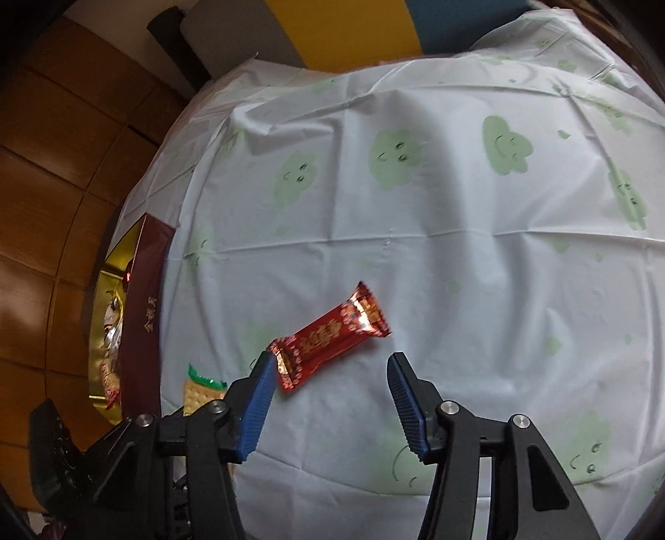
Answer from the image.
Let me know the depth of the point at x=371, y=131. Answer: 7.7 inches
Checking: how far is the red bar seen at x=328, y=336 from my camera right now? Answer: 5.9 inches
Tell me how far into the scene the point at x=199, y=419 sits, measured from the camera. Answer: 2.6 inches
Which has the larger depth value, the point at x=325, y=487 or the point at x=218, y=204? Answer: the point at x=218, y=204
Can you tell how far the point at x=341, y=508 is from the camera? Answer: 4.9 inches
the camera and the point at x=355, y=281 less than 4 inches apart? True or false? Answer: false
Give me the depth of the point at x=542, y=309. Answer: 4.4 inches
